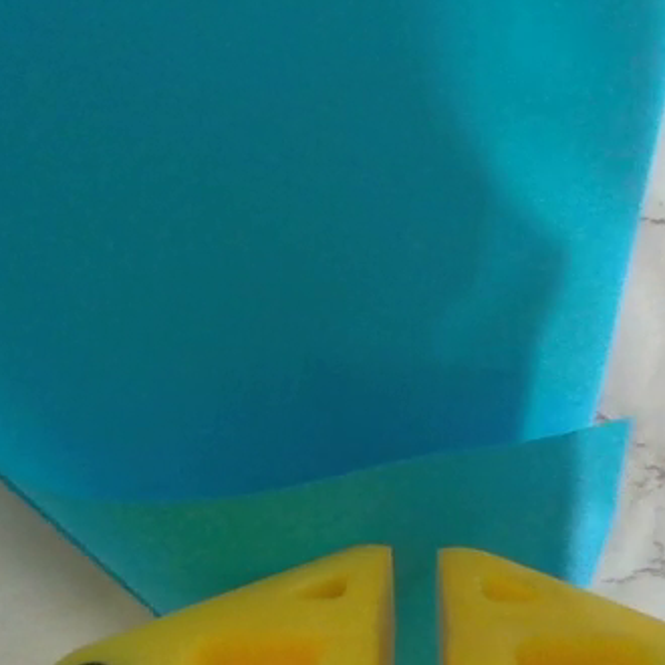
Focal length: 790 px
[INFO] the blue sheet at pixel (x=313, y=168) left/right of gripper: left
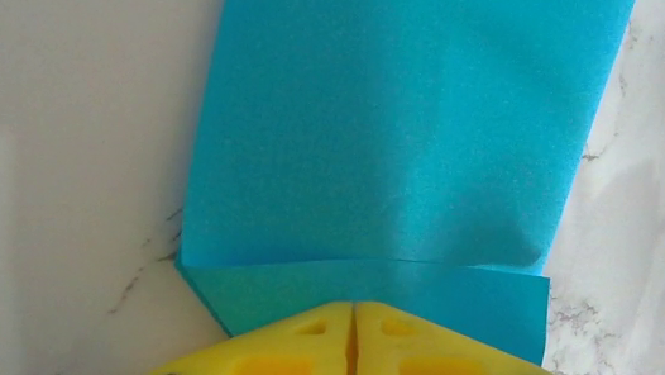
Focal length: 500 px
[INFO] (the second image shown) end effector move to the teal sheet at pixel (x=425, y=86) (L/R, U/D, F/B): 1 cm right, 4 cm up, 2 cm forward
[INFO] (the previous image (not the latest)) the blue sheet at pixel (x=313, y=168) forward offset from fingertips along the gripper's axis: 2 cm
